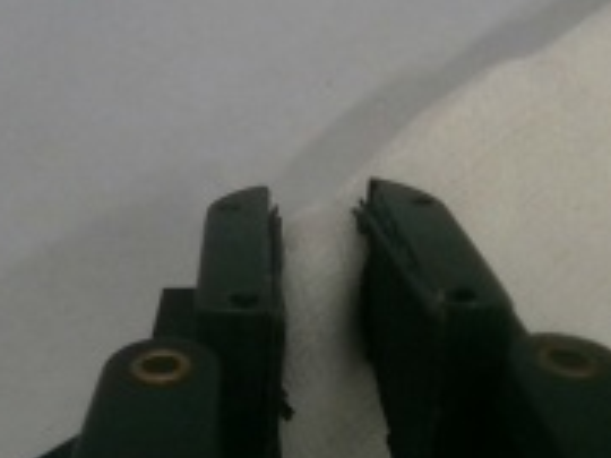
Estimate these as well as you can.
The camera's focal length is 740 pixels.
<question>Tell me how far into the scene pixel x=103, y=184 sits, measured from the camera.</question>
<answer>It's roughly 115 millimeters from the lens.</answer>
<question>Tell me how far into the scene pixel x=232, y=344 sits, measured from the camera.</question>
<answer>It's roughly 70 millimeters from the lens.</answer>
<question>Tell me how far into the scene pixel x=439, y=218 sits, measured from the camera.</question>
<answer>It's roughly 86 millimeters from the lens.</answer>
